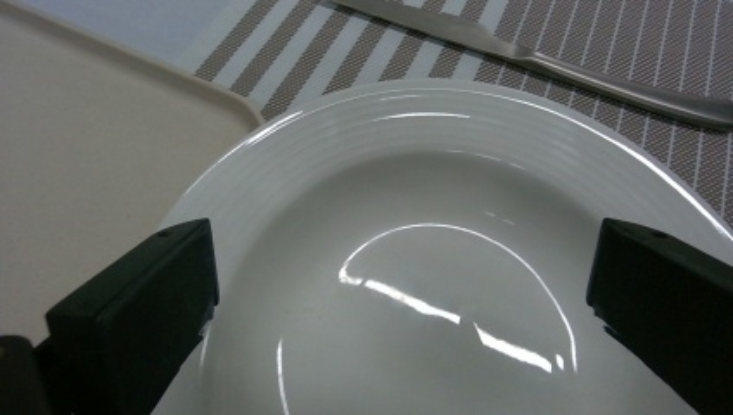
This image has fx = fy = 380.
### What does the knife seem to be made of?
The knife seems to be made of metal.

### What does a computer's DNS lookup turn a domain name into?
an IP address

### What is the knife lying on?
a striped placemat or cloth

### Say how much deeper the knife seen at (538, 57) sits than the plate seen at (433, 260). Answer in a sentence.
The knife seen at (538, 57) is 1.8 in farther back.

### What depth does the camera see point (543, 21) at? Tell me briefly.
Depth: 8.5 in.

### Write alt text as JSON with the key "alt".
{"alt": "A shiny white plate between two dark gripper fingers, with a knife on a striped mat behind it and a beige tray-like object to the left."}

